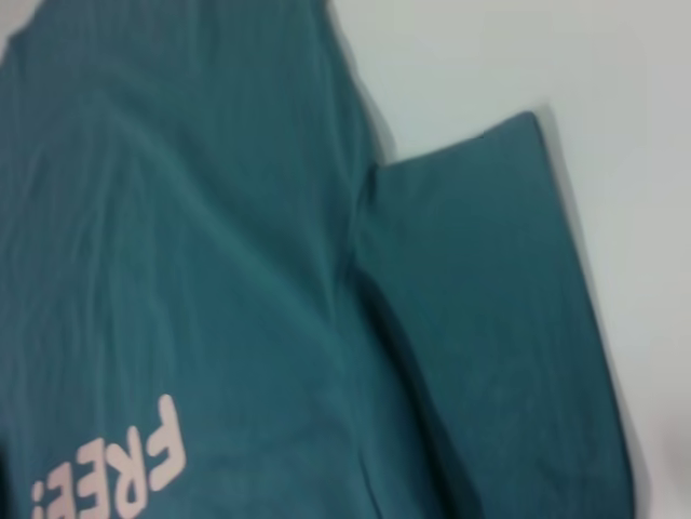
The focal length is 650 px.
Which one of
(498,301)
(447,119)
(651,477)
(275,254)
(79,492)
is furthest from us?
(79,492)

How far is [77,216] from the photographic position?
1.617 ft

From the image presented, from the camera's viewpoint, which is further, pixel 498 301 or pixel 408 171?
pixel 408 171

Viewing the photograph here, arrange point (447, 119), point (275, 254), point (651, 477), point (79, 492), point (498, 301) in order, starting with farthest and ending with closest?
point (79, 492)
point (275, 254)
point (447, 119)
point (498, 301)
point (651, 477)

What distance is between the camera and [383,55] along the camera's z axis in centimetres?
32.0

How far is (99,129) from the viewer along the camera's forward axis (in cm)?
49.7

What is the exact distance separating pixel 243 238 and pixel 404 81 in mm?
121

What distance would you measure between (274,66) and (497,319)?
8.10 inches

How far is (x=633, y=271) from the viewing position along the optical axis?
0.728 ft

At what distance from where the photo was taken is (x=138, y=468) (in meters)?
0.380

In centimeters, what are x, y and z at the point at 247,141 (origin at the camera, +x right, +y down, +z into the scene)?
(-6.0, -6.9, 37.4)

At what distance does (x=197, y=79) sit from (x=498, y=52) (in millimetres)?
219

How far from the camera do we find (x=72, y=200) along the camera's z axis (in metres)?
0.504

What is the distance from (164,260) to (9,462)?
8.58 inches

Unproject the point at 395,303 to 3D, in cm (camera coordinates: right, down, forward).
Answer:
(1.9, 1.8, 28.0)

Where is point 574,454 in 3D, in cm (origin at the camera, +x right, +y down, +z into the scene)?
(7.4, 6.4, 22.0)

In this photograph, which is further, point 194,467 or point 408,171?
point 194,467

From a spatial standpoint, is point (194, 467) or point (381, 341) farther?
point (194, 467)

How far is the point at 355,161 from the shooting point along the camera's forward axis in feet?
1.026

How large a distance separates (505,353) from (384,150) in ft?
0.375

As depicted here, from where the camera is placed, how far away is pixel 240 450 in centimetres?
32.7

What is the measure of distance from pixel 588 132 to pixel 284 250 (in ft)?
0.517

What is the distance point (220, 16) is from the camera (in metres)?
0.418
